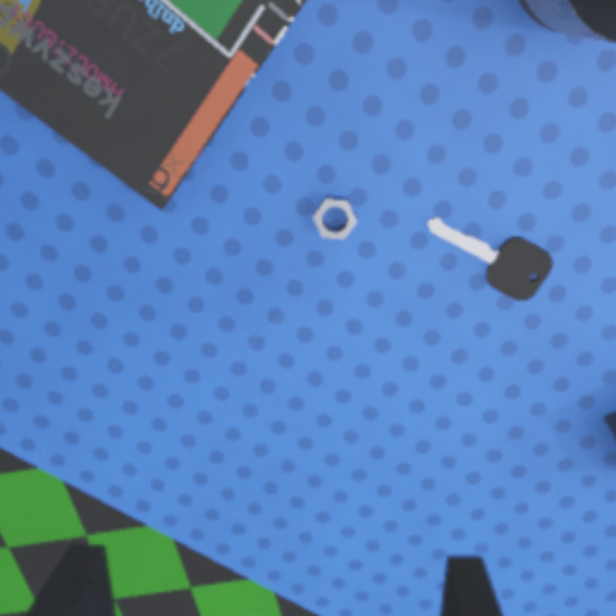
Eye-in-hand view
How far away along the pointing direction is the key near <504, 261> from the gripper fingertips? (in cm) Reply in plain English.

Looking down the gripper's axis, the fingertips are behind the key near <504, 261> by 24.1 centimeters.

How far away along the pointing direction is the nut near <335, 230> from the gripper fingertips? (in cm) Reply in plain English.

Looking down the gripper's axis, the fingertips are behind the nut near <335, 230> by 23.9 centimeters.

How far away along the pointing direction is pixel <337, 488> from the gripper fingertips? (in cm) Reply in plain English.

Looking down the gripper's axis, the fingertips are behind pixel <337, 488> by 24.4 centimeters.

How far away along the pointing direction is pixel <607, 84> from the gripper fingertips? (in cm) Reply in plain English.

Looking down the gripper's axis, the fingertips are behind pixel <607, 84> by 24.4 centimeters.

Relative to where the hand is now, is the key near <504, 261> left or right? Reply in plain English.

To grasp the key near <504, 261>, the jaws have to slide right.

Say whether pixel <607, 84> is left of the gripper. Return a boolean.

false

